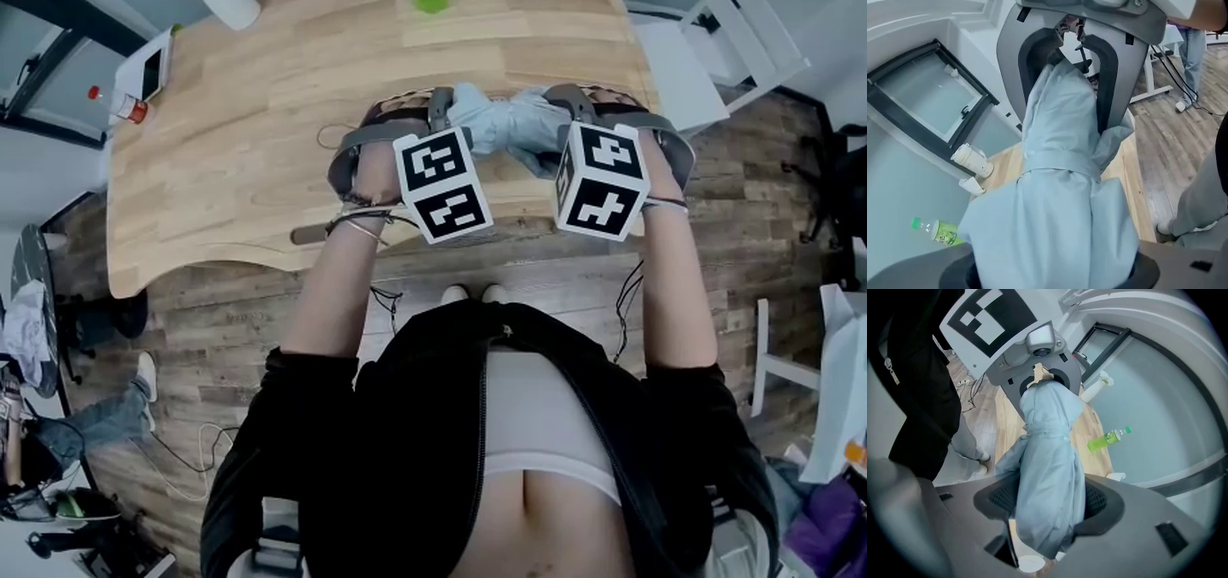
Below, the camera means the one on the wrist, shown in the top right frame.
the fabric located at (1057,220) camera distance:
2.3 in.
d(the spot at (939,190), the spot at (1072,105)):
40.1 in.
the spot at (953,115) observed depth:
39.4 in.
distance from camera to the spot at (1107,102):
4.0 in.
